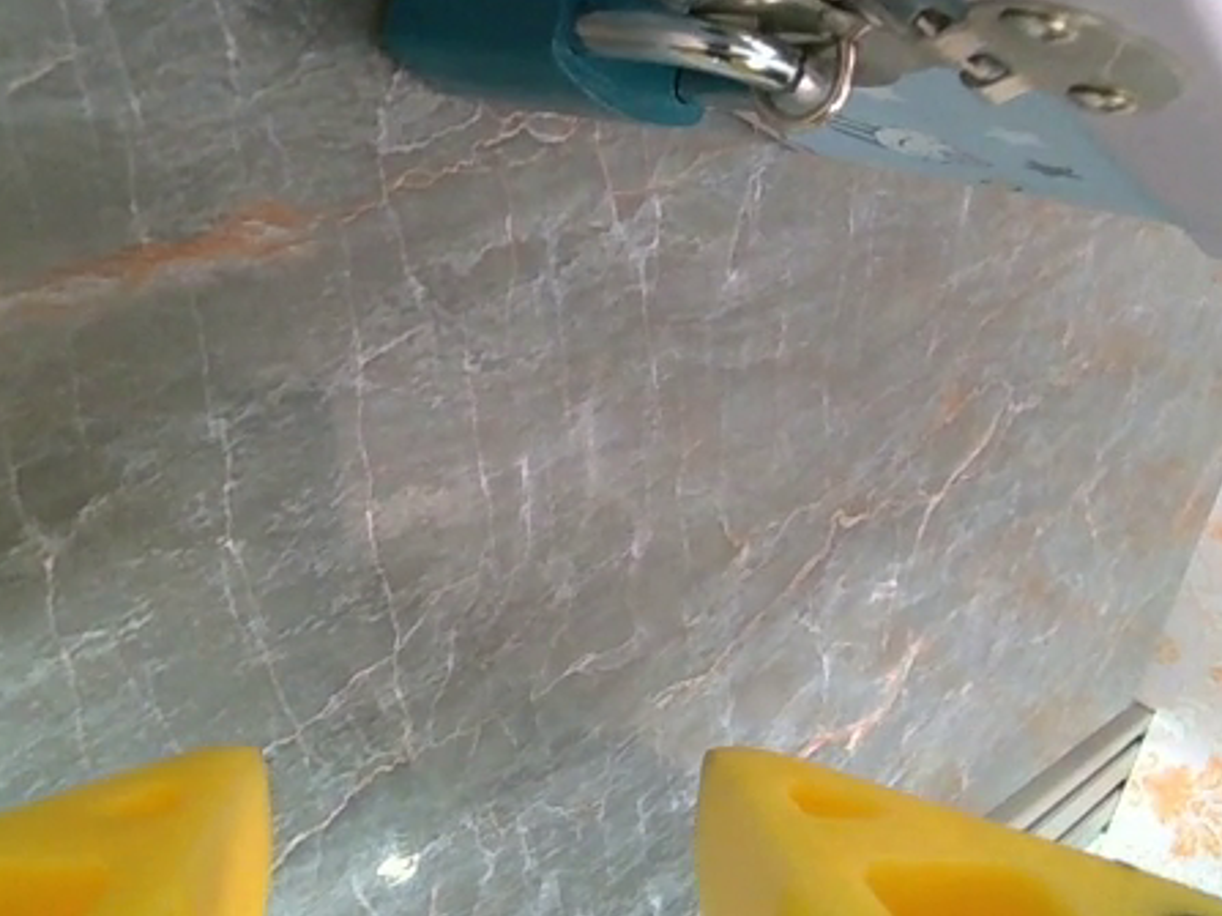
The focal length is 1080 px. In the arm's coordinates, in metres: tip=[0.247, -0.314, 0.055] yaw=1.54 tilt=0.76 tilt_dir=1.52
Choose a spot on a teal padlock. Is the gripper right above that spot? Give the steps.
Teal padlock: at (496, 39)
Going straight down, the gripper lands at: (220, 585)
Offset right in the picture ≈ 0.027 m
Offset up in the picture ≈ 0.059 m
Picture right, in the arm's axes = (cos(yaw), sin(yaw)) = (cos(1.54), sin(1.54)) = (0.031, 1.000)
Picture up, in the arm's axes = (-sin(yaw), cos(yaw)) = (-1.000, 0.031)
Move = offset right × picture right + offset up × picture up = 0.027 × (0.031, 1.000) + 0.059 × (-1.000, 0.031) = (-0.058, 0.029) m
Target = tip + move = (0.247, -0.314) + (-0.058, 0.029) = (0.189, -0.285) m
Distance to move = √((-0.058)² + 0.029²) = 0.065 m
Lined up (within 0.02 m)? 0.065 ≥ 0.02, so no
